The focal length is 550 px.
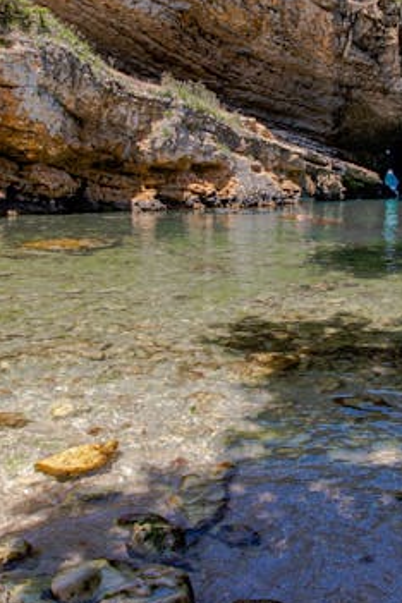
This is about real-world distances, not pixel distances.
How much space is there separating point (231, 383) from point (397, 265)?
541 centimetres

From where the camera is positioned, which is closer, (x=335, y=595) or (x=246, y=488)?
(x=335, y=595)

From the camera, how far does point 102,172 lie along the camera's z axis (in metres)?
19.2

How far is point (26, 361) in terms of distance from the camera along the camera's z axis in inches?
168

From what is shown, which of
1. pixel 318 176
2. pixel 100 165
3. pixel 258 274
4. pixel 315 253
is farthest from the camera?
pixel 318 176

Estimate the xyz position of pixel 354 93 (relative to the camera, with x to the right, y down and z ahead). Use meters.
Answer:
(8.41, -11.45, 28.09)

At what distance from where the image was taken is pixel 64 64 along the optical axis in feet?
53.7

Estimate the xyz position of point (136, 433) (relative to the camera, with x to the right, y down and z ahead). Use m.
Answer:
(-0.31, 0.67, 3.18)

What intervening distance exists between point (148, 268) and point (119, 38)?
1853cm

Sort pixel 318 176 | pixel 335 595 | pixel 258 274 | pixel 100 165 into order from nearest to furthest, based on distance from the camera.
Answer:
pixel 335 595, pixel 258 274, pixel 100 165, pixel 318 176

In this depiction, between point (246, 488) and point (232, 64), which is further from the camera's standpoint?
point (232, 64)

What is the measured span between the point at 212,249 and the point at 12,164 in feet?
30.4

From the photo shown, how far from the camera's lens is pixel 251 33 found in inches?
948

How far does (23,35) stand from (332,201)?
17022 millimetres

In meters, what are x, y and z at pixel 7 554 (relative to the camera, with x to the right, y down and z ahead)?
(-0.65, 0.85, 2.25)

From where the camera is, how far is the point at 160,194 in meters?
20.4

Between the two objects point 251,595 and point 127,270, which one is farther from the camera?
point 127,270

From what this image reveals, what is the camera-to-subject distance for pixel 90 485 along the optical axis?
2722 mm

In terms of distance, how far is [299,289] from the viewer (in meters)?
6.68

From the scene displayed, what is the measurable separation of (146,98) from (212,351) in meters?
16.4

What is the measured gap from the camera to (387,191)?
34.0 meters

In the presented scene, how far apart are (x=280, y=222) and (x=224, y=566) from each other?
47.7 ft

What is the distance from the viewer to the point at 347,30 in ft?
83.0
